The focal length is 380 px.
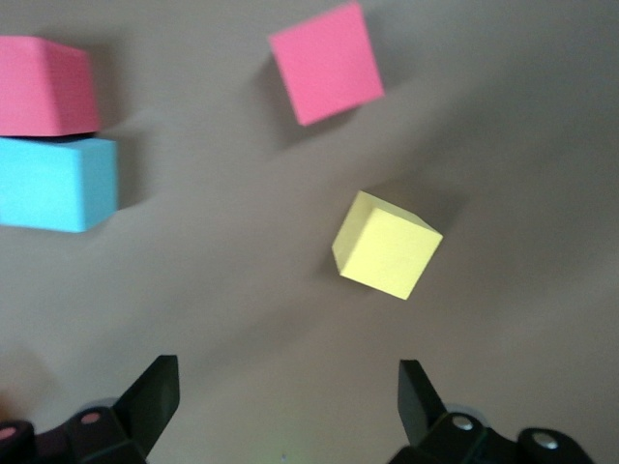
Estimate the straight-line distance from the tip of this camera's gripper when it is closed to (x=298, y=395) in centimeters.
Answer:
26.1

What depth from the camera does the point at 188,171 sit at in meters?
0.317

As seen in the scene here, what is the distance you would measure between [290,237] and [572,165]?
0.859 feet

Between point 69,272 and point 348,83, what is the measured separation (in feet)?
0.970

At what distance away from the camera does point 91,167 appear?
0.272 meters

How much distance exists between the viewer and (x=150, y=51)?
285 millimetres

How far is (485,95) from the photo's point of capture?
12.22 inches

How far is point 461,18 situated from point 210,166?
23.3cm

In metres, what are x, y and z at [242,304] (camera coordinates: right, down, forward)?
(-0.068, 0.066, 0.362)

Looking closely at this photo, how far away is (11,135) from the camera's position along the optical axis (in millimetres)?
242

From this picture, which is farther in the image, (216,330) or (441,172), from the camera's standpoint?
(216,330)

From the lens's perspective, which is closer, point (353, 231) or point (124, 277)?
point (353, 231)

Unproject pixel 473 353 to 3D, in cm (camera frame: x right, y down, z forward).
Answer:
(17.1, 12.4, 39.5)

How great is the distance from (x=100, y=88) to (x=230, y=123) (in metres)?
0.103

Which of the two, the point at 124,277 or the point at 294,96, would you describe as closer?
the point at 294,96

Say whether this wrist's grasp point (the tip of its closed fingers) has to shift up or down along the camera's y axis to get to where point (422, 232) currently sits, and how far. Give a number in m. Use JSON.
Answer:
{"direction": "up", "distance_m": 0.065}

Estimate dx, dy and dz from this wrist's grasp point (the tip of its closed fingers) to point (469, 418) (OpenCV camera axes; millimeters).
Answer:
(55, -11, -59)

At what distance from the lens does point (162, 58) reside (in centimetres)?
28.7

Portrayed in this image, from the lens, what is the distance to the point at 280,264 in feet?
1.148

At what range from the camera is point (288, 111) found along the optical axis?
12.03 inches

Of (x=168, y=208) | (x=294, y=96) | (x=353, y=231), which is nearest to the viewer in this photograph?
(x=294, y=96)

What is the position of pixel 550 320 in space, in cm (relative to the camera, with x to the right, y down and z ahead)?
(24.8, 8.8, 38.8)

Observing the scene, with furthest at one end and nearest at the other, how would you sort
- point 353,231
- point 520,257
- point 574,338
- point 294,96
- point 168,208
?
point 574,338 > point 520,257 > point 168,208 > point 353,231 > point 294,96

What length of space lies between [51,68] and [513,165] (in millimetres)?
364

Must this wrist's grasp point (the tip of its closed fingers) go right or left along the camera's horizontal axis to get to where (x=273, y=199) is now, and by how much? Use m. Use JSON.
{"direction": "left", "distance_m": 0.024}

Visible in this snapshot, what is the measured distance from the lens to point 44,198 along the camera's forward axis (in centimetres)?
25.8

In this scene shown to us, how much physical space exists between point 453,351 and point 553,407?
15.1cm
